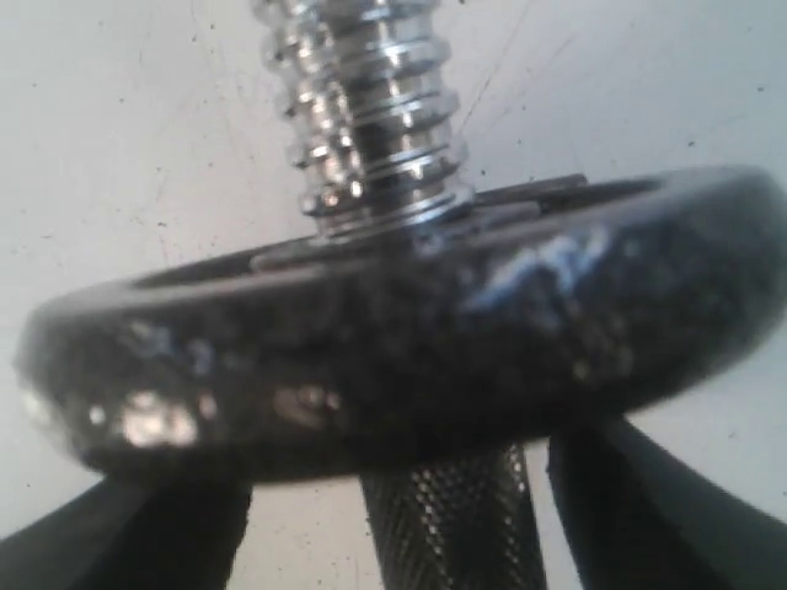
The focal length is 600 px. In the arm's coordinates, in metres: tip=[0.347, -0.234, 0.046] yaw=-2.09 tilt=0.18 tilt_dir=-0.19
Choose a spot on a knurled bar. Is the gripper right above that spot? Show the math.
Knurled bar: at (454, 523)
Going straight down, the gripper lands at: (399, 429)
Gap right in the picture ~ 0.009 m
Gap up in the picture ~ 0.002 m
Picture right, in the arm's axes = (cos(yaw), sin(yaw)) = (cos(-2.09), sin(-2.09)) = (-0.496, -0.868)
Picture up, in the arm's axes = (-sin(yaw), cos(yaw)) = (0.868, -0.496)
Move = gap right * picture right + gap up * picture up = 0.009 * (-0.496, -0.868) + 0.002 * (0.868, -0.496) = (-0.003, -0.009) m
Target = tip + move = (0.347, -0.234) + (-0.003, -0.009) = (0.344, -0.243) m
Distance to move = sqrt((-0.003)**2 + (-0.009)**2) = 0.009 m
Lined up (within 0.02 m)? 0.009 < 0.02, so yes
